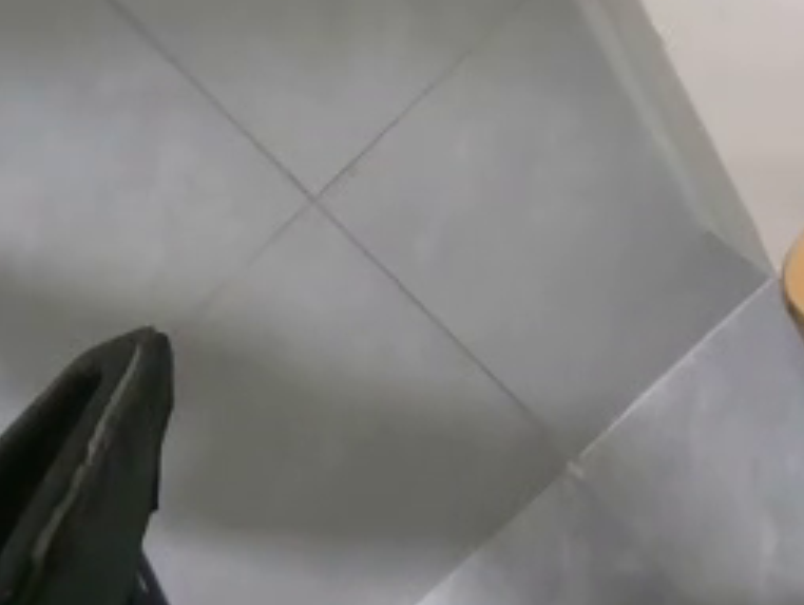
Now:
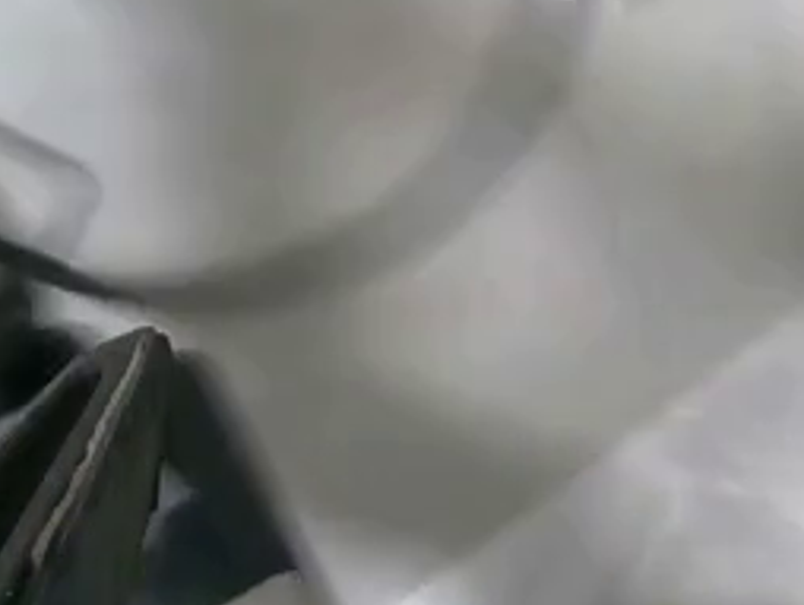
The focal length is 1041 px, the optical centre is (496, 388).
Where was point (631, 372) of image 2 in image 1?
[531, 433]
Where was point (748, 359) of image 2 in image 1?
[672, 395]
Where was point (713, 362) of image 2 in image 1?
[631, 404]
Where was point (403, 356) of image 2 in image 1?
[246, 472]
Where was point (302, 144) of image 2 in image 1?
[40, 295]
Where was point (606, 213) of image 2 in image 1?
[451, 288]
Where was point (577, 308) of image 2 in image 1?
[445, 386]
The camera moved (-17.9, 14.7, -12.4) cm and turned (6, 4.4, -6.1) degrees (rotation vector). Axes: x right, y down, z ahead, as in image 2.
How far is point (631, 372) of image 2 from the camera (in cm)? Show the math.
Match in image 1: (531, 433)
Lens distortion: small
Without the rotation = (531, 433) rotated by (-6, -4.4, 6.1) degrees = (440, 542)
Shift in x = 440 − 631 = -191 px
Pixels from centre = 440 − 496 = -56 px
Depth = (focal length × move right − pixels from centre × move ahead) / shift = (1041 × (-17.9) − (-56) × (-12.4)) / (-191) = (-18633.9 − 694.4) / (-191) = -19328.3 / (-191) = 101.2 cm
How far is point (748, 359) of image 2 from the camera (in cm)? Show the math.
Match in image 1: (672, 395)
Lens distortion: small
Without the rotation = (672, 395) rotated by (-6, -4.4, 6.1) degrees = (584, 518)
Shift in x = 584 − 748 = -164 px
Pixels from centre = 584 − 496 = 88 px
Depth = (focal length × move right − pixels from centre × move ahead) / shift = (1041 × (-17.9) − 88 × (-12.4)) / (-164) = (-18633.9 − (-1091.2)) / (-164) = -17542.7 / (-164) = 107.0 cm
